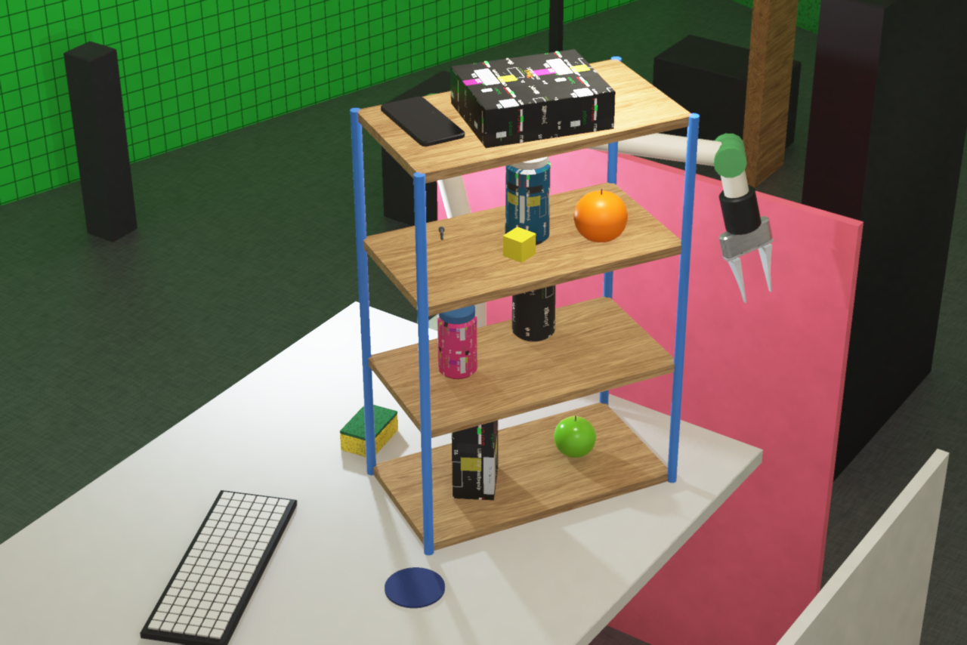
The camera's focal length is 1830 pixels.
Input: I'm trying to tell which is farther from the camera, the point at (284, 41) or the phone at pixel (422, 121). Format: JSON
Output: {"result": "point at (284, 41)"}
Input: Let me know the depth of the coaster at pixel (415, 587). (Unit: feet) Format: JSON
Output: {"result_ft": 9.1}
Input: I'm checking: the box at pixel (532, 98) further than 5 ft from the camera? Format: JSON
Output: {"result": true}
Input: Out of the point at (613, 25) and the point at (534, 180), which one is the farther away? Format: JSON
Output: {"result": "point at (613, 25)"}
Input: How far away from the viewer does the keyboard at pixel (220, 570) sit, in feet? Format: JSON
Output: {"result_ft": 9.2}
